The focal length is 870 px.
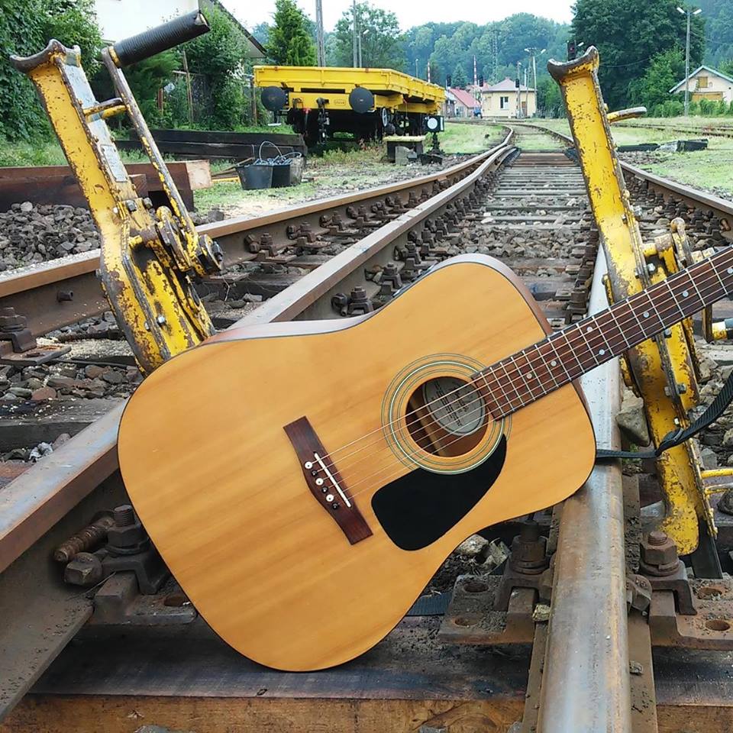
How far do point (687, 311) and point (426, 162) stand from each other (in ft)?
55.8

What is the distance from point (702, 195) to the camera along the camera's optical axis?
7.23 m

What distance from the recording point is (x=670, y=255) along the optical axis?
1.96 metres

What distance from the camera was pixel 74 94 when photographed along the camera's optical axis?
2.25 m

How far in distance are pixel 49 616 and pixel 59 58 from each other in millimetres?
1401

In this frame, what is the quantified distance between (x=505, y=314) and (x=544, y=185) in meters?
10.9

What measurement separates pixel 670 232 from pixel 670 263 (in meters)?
0.07

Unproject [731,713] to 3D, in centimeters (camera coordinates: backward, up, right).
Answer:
(-152, -60, 64)

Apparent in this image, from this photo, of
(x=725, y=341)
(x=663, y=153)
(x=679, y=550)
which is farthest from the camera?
(x=663, y=153)

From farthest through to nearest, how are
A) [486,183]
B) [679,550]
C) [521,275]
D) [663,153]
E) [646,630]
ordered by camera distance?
[663,153], [486,183], [521,275], [679,550], [646,630]

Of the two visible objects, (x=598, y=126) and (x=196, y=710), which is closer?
(x=196, y=710)

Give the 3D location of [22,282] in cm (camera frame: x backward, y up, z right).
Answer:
(-324, 31, -128)

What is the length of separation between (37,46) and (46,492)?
713 inches

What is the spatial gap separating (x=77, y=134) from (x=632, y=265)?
146 cm

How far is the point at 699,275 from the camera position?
169 cm

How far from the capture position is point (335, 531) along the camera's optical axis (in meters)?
1.68

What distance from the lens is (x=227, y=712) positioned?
5.47 ft

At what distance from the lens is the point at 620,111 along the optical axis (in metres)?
2.27

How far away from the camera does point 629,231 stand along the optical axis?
205cm

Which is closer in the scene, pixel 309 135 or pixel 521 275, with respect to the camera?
pixel 521 275

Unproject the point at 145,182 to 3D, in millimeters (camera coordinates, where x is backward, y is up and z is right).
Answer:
(-7062, 1498, -1795)

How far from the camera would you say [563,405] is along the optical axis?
65.4 inches
